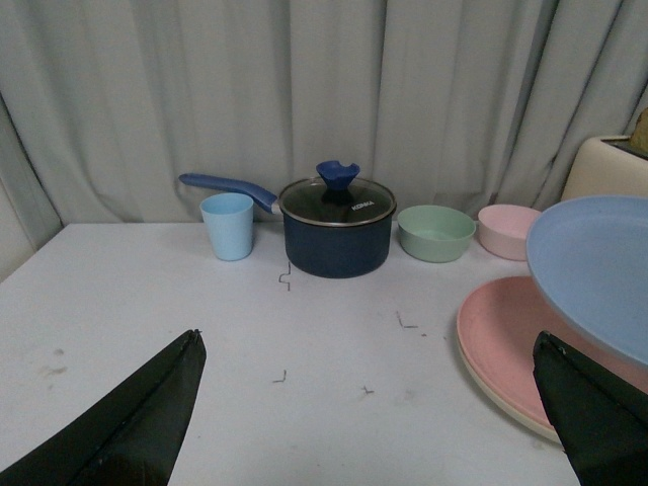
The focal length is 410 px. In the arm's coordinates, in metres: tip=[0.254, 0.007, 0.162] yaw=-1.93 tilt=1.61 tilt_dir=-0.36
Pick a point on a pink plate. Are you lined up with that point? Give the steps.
Pink plate: pixel (502, 316)
Going straight down, the gripper lands: below the image
Error right in the image ≈ 0.211 m
Error up in the image ≈ 0.308 m
Image right, in the arm's axes = (cos(yaw), sin(yaw)) = (cos(-1.93), sin(-1.93)) = (-0.352, -0.936)
Image up, in the arm's axes = (-sin(yaw), cos(yaw)) = (0.936, -0.352)
Move = error right × image right + error up × image up = 0.211 × (-0.352, -0.936) + 0.308 × (0.936, -0.352) = (0.214, -0.306) m
Goal = tip + move = (0.254, 0.007) + (0.214, -0.306) = (0.468, -0.299) m
Length of the move = √(0.214² + (-0.306)²) = 0.373 m
Lined up (within 0.02 m)? 0.373 ≥ 0.02, so no
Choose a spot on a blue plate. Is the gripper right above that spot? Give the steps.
Blue plate: pixel (588, 242)
Going straight down, the gripper lands: below the image
Error right in the image ≈ 0.265 m
Error up in the image ≈ 0.284 m
Image right, in the arm's axes = (cos(yaw), sin(yaw)) = (cos(-1.93), sin(-1.93)) = (-0.352, -0.936)
Image up, in the arm's axes = (-sin(yaw), cos(yaw)) = (0.936, -0.352)
Move = error right × image right + error up × image up = 0.265 × (-0.352, -0.936) + 0.284 × (0.936, -0.352) = (0.173, -0.348) m
Goal = tip + move = (0.254, 0.007) + (0.173, -0.348) = (0.427, -0.341) m
Length of the move = √(0.173² + (-0.348)²) = 0.389 m
Lined up (within 0.02 m)? 0.389 ≥ 0.02, so no
